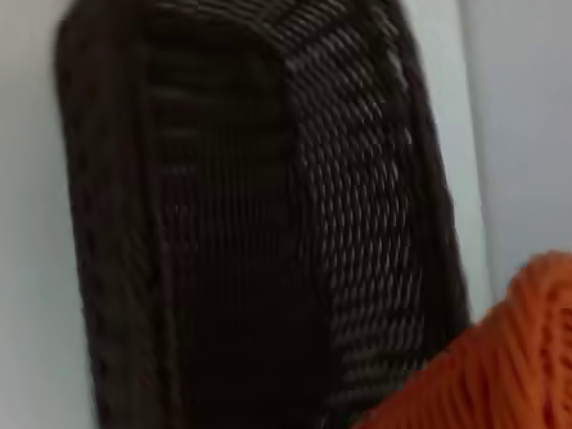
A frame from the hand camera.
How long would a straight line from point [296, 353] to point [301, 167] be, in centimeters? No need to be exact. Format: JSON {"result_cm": 11}
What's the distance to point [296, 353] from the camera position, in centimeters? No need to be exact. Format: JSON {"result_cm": 43}
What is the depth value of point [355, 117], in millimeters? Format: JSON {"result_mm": 466}
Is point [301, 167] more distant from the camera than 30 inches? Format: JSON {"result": false}
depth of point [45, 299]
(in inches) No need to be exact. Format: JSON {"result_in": 14}
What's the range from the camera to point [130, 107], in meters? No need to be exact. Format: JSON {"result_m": 0.32}
